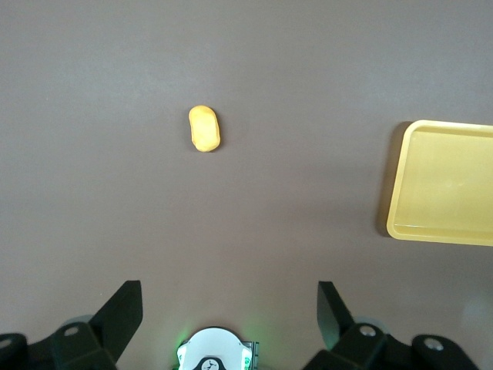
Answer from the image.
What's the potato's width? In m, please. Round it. 0.06 metres
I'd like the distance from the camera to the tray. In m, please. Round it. 0.66 metres
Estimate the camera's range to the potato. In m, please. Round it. 0.59 metres
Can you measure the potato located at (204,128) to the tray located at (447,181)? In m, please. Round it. 0.55 metres
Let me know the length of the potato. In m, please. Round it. 0.10 metres
